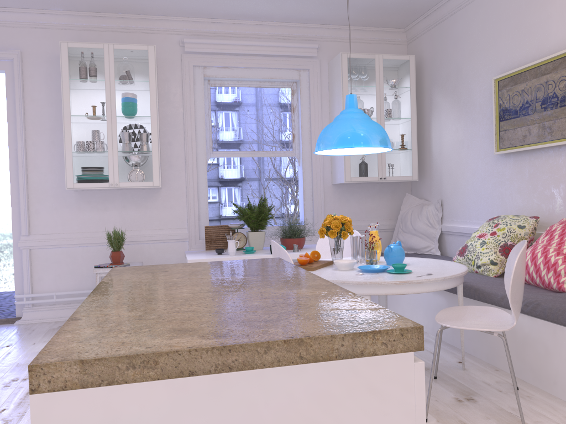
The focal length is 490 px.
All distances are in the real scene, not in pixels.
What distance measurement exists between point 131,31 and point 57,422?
15.5 ft

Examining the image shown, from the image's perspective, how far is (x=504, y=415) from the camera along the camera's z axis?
7.79ft

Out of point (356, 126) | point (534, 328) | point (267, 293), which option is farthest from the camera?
point (356, 126)

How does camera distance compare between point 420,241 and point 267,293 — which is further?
point 420,241

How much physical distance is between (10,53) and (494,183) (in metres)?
4.52

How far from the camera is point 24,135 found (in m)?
4.60

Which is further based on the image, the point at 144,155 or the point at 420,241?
the point at 420,241

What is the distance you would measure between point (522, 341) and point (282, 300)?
221 centimetres

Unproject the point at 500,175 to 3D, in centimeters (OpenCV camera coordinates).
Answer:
(180, -30, 406)

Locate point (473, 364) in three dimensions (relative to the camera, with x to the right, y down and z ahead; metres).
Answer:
(1.20, 0.97, 3.10)

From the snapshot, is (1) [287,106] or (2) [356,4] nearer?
(2) [356,4]

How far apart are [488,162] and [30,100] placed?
13.8 ft

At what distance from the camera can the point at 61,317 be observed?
4672 millimetres

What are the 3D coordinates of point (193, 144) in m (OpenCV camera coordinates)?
(-0.91, -0.68, 4.98)

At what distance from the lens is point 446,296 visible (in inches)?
140

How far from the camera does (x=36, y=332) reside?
13.9ft

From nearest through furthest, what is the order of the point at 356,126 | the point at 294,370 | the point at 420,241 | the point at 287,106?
the point at 294,370, the point at 356,126, the point at 420,241, the point at 287,106

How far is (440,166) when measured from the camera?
494cm

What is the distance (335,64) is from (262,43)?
0.78 m

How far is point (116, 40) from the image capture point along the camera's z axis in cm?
480

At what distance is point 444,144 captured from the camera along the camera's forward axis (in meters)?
4.85

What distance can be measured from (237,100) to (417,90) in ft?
6.42

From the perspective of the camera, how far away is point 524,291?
294cm
